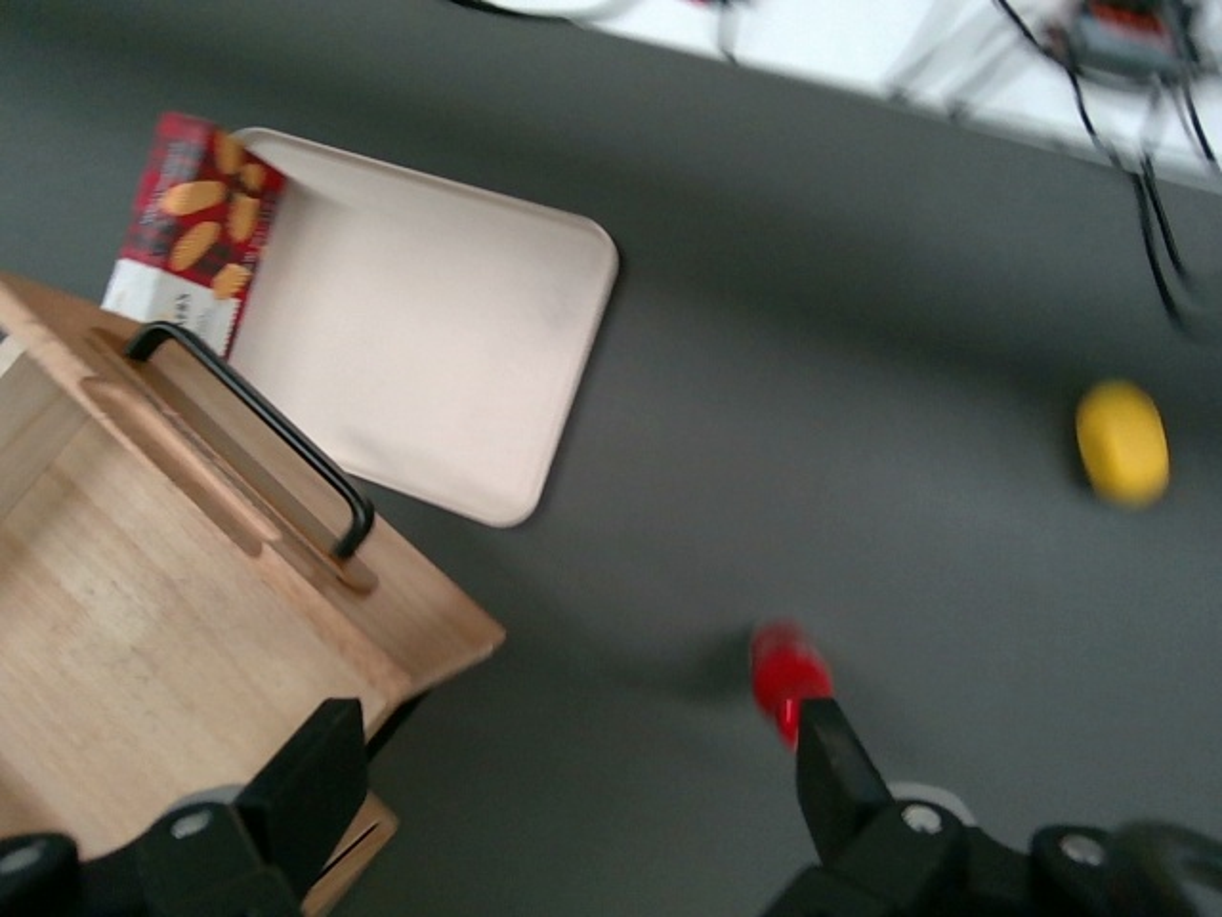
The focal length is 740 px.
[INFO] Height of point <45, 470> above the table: 245 millimetres
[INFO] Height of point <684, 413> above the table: 0 millimetres
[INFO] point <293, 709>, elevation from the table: 250 millimetres
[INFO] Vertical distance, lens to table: 618 millimetres
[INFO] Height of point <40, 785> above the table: 240 millimetres
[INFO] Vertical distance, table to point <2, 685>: 240 millimetres
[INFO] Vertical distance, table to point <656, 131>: 0 millimetres
